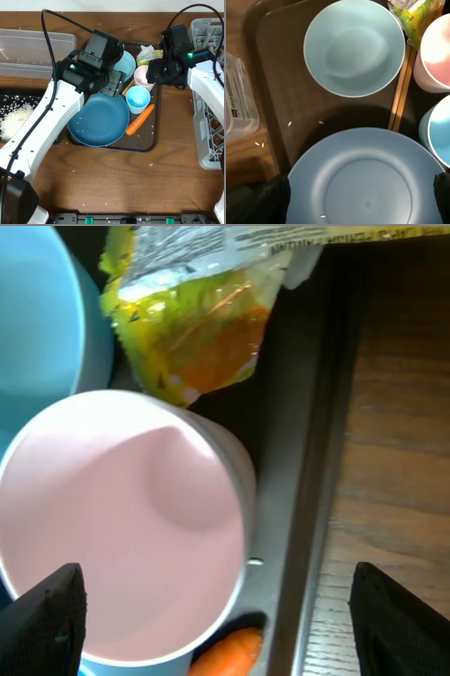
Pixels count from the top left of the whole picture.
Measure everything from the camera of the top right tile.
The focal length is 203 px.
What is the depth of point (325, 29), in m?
0.26
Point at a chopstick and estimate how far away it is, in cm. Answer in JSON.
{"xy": [399, 93], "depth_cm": 27.4}
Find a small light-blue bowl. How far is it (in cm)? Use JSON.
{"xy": [353, 46], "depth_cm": 28.2}
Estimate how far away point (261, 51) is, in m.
0.29
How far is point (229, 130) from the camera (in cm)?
20.8
